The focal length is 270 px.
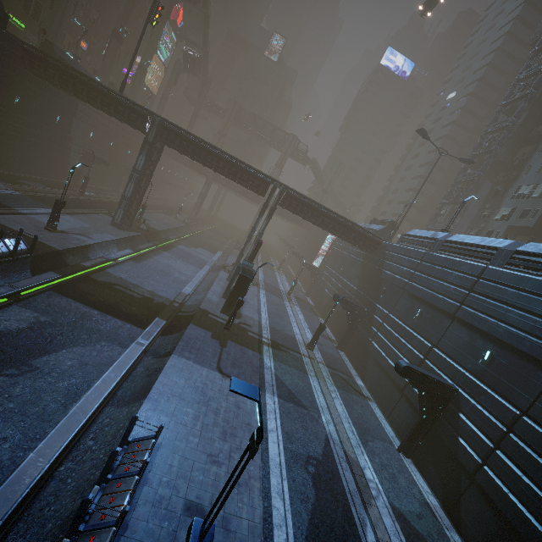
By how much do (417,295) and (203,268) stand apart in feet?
73.7

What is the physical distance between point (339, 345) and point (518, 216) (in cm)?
2747

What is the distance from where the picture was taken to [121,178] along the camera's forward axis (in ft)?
165

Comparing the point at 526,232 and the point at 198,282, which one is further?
the point at 526,232

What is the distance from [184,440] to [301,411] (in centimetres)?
706

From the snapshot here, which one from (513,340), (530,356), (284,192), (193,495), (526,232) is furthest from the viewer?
(526,232)

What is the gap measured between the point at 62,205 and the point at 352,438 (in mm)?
24771

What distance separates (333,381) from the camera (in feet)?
65.6

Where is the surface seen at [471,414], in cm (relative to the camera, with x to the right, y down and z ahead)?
(1001, 717, 1354)

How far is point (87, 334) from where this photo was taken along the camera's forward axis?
1388cm

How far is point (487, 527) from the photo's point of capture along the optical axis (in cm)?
1120

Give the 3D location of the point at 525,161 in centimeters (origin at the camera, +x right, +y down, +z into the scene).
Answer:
(3307, -1425, 3522)

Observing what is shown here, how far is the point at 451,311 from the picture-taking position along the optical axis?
1742cm

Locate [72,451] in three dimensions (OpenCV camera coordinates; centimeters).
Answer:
(-633, 576, 864)

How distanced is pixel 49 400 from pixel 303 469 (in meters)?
10.1

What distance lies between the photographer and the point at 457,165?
5762 cm

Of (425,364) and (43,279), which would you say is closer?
(43,279)

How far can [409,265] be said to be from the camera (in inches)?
933

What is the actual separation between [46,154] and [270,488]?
1628 inches

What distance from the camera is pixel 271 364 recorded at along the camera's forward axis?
17.8m

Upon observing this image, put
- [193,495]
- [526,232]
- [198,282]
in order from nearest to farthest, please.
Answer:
1. [193,495]
2. [198,282]
3. [526,232]

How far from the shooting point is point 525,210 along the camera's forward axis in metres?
32.2

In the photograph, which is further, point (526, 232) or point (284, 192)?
point (526, 232)
